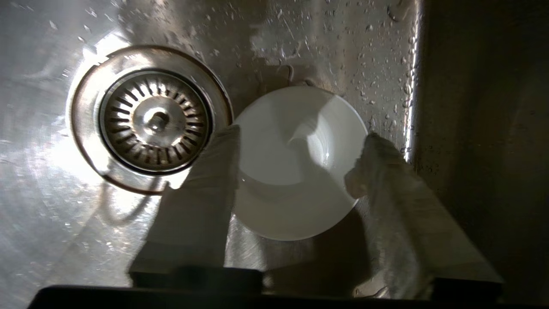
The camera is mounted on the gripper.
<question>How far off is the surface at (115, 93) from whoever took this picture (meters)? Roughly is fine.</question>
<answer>I'd estimate 0.22 m.</answer>
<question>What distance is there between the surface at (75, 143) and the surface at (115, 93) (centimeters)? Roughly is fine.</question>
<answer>I get 5 cm.</answer>
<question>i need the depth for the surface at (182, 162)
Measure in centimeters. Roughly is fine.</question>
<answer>The depth is 24 cm.</answer>
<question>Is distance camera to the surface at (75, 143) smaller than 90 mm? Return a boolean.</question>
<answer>false</answer>
